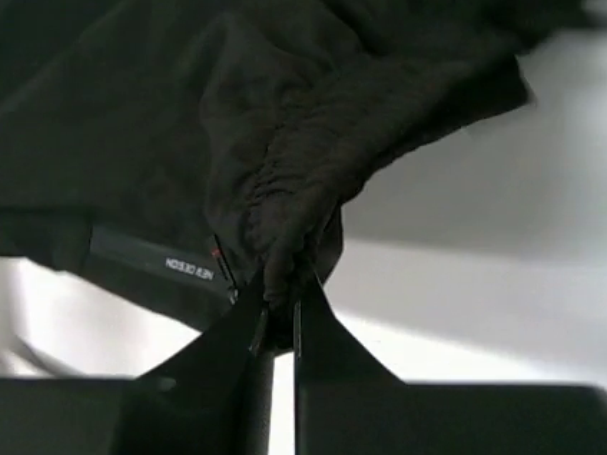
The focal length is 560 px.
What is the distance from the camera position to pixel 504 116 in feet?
0.910

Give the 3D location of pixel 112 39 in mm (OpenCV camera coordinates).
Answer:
(-116, -115, 338)

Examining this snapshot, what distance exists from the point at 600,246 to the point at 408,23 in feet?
0.459

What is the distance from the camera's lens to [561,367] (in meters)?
0.290

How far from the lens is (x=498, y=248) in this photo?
29.6 cm

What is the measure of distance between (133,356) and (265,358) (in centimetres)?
52.5

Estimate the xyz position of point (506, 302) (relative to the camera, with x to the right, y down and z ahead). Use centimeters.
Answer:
(10.9, 4.0, 30.1)

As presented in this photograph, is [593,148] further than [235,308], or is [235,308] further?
[593,148]

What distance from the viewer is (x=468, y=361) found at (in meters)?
0.324

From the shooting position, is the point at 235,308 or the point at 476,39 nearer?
the point at 235,308

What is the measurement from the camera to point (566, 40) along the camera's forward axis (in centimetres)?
25.1

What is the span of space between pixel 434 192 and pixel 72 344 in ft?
1.670

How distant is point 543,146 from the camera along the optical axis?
269 mm

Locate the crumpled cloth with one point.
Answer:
(284,118)

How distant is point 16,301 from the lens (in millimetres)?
735

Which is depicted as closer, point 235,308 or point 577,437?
point 577,437

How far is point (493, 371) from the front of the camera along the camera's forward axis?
0.316 meters
